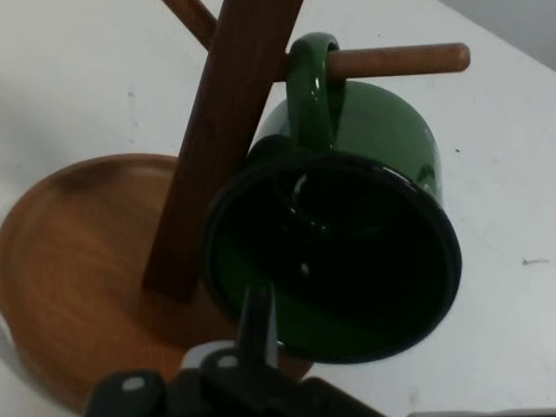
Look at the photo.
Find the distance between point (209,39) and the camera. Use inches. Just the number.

9.6

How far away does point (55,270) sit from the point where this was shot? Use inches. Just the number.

12.1

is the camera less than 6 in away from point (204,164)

No

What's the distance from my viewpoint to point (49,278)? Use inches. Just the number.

11.9

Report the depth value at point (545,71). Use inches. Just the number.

25.8

